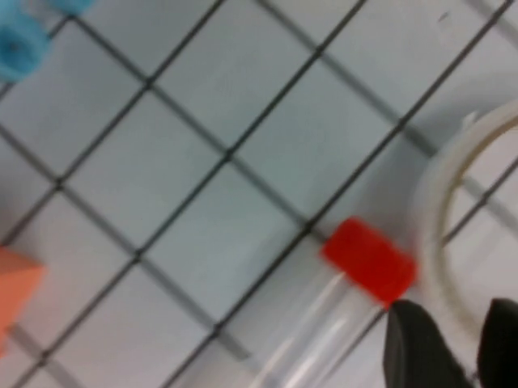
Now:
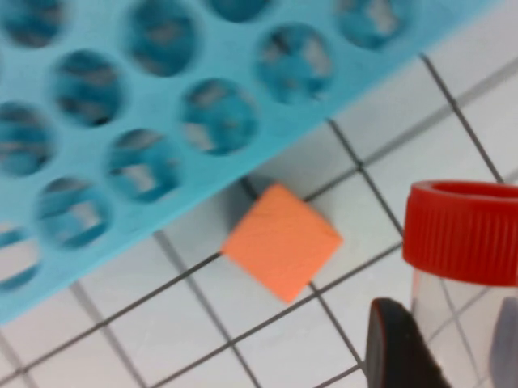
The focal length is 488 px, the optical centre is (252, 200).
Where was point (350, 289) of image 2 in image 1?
[84, 354]
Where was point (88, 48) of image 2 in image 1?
out of view
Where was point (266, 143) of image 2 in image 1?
out of view
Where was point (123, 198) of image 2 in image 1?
out of view
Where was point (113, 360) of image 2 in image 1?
out of view
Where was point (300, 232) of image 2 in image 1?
out of view
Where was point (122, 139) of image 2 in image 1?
out of view
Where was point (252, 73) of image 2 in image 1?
out of view
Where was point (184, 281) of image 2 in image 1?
out of view
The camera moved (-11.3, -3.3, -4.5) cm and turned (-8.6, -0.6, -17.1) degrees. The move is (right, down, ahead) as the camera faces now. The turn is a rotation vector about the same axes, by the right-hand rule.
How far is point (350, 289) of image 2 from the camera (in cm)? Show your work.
Same point in image 1: (84, 354)
Lens distortion: small
Without the rotation = (84, 354) rotated by (8.6, 0.6, 17.1) degrees = (68, 224)
Parallax in x = 68 − 350 = -282 px
Pixels from centre = 68 − 252 = -184 px
Depth = (focal length × move right − pixels from centre × move ahead) ÷ parallax = (488 × (-11.3) − (-184) × (-4.5)) ÷ (-282) = (-5514.4 − 828) ÷ (-282) = -6342.4 ÷ (-282) = 22.5 cm
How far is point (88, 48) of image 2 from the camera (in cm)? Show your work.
Same point in image 1: out of view, so can't triangulate
Depth ≈ 17.0 cm
